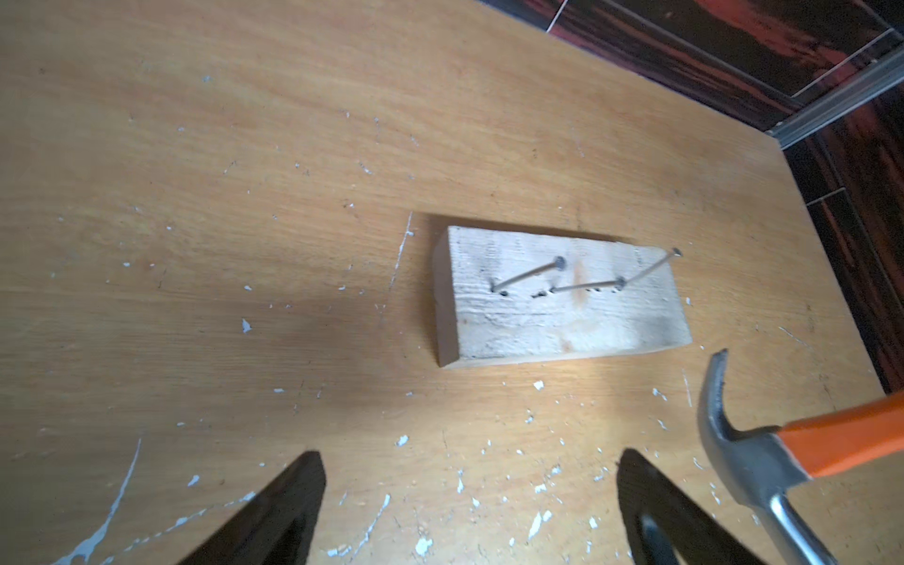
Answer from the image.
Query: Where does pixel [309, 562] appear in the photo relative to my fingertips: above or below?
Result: Below.
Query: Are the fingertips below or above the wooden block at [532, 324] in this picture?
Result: Below.
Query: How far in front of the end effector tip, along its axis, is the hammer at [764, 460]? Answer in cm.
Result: 6 cm.
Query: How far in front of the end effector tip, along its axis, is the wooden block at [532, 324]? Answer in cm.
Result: 10 cm.
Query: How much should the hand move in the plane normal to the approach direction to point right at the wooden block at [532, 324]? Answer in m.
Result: Right by 0.04 m and down by 0.02 m.
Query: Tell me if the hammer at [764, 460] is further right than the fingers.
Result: Yes.
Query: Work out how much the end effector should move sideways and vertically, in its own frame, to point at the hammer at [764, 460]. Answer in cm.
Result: Right by 17 cm and down by 8 cm.
